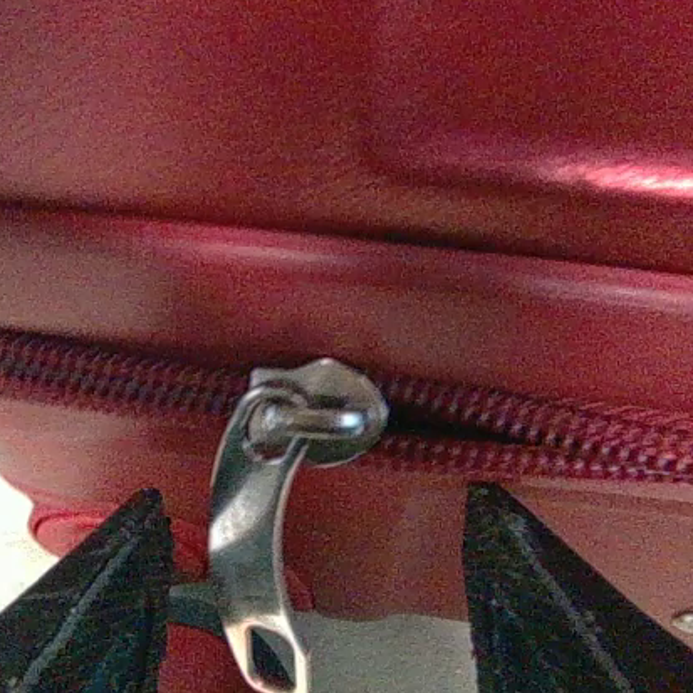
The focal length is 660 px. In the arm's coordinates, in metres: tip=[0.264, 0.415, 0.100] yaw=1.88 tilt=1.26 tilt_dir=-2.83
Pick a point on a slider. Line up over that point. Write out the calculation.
Slider: pixel (307, 410)
Spot straight below the gripper: (317, 520)
Error right in the image ≈ 0.000 m
Error up in the image ≈ 0.009 m
Image right, in the arm's axes = (cos(yaw), sin(yaw)) = (cos(1.88), sin(1.88)) = (-0.304, 0.953)
Image up, in the arm's axes = (-sin(yaw), cos(yaw)) = (-0.953, -0.304)
Move = error right × image right + error up × image up = 0.000 × (-0.304, 0.953) + 0.009 × (-0.953, -0.304) = (-0.009, -0.003) m
Goal = tip + move = (0.264, 0.415) + (-0.009, -0.003) = (0.255, 0.412) m
Distance to move = √((-0.009)² + (-0.003)²) = 0.009 m
Already lined up (within 0.02 m)? 0.009 < 0.02, so yes
